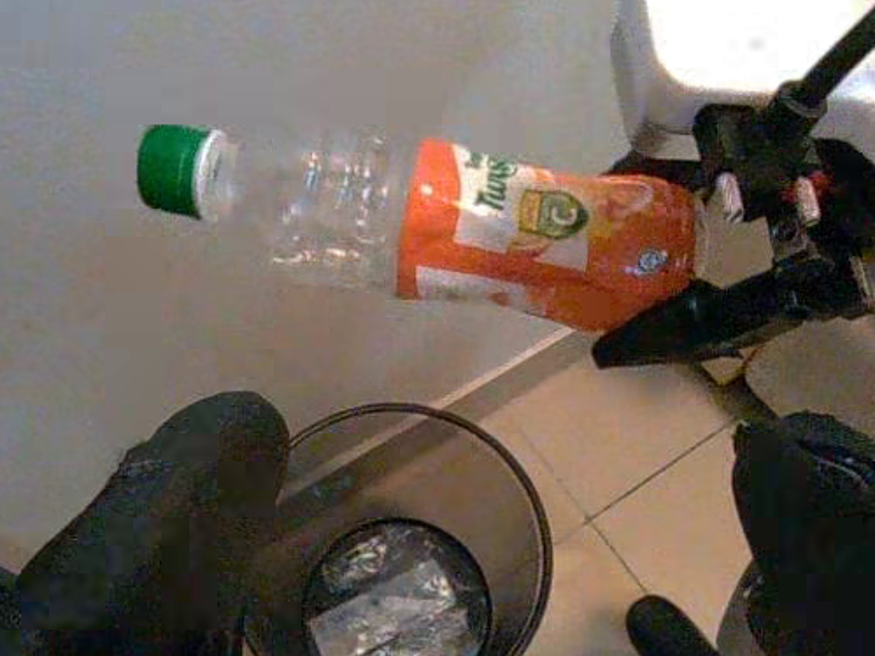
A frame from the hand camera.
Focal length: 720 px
Side to side, the width of the orange juice bottle at (428,220) is about 5.1 cm.
Physically, the orange juice bottle at (428,220) is about 17.8 cm in length.
The distance from the orange juice bottle at (428,220) to the green cap at (167,149) is 8.5 cm.
The z-distance from the camera to the orange juice bottle at (428,220) is 22.1 cm.
The range from the camera to the green cap at (167,149) is 22.3 cm.
